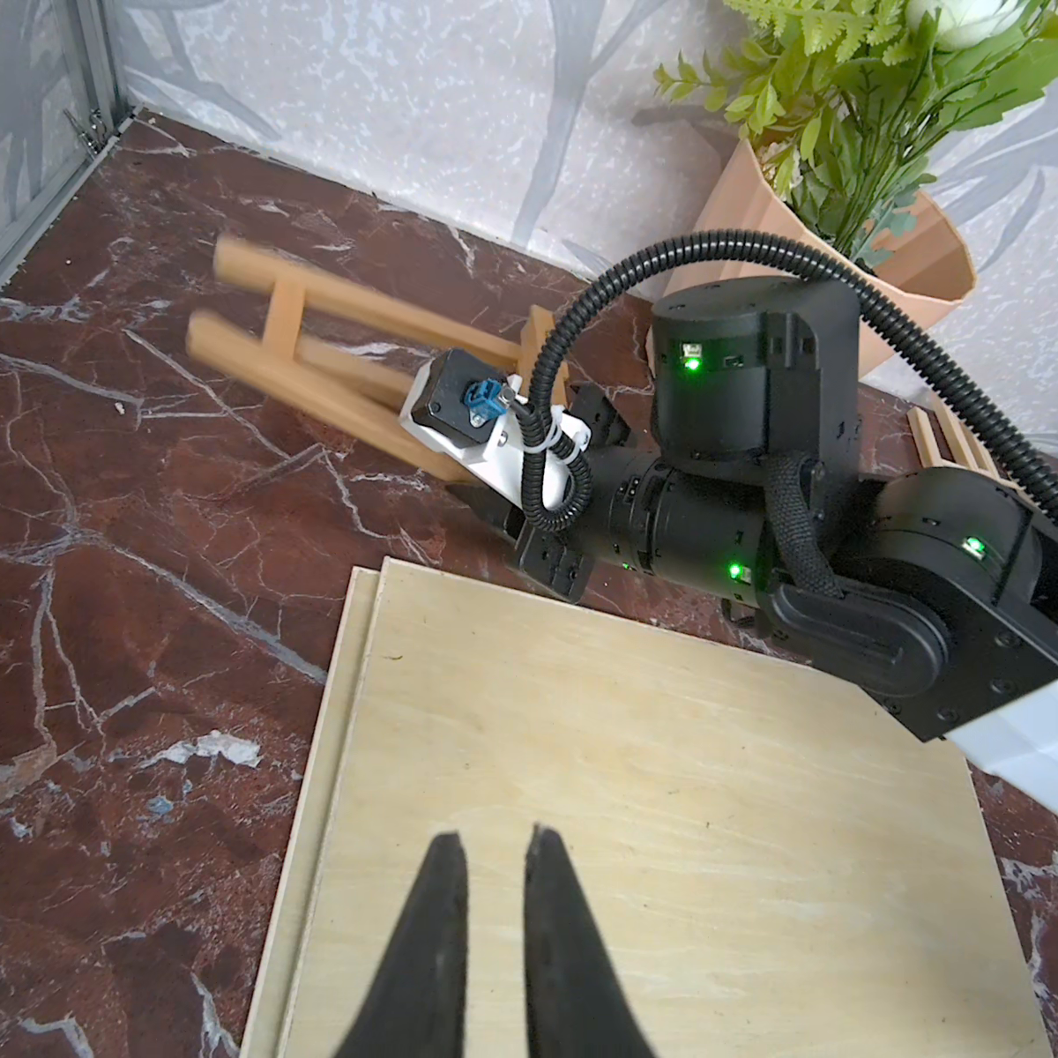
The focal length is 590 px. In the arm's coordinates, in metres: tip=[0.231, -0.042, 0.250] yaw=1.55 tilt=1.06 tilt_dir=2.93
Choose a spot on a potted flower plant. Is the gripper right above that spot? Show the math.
Potted flower plant: pixel (848, 82)
Going straight down, the gripper lands at: (338, 900)
Error right in the image ≈ 0.215 m
Error up in the image ≈ 0.381 m
Image right, in the arm's axes = (cos(yaw), sin(yaw)) = (cos(1.55), sin(1.55)) = (0.021, 1.000)
Image up, in the arm's axes = (-sin(yaw), cos(yaw)) = (-1.000, 0.021)
Move = error right × image right + error up × image up = 0.215 × (0.021, 1.000) + 0.381 × (-1.000, 0.021) = (-0.376, 0.223) m
New position = tip + move = (0.231, -0.042) + (-0.376, 0.223) = (-0.145, 0.181) m
Distance to move = √((-0.376)² + 0.223²) = 0.437 m
Lined up (within 0.02 m)? 0.437 ≥ 0.02, so no
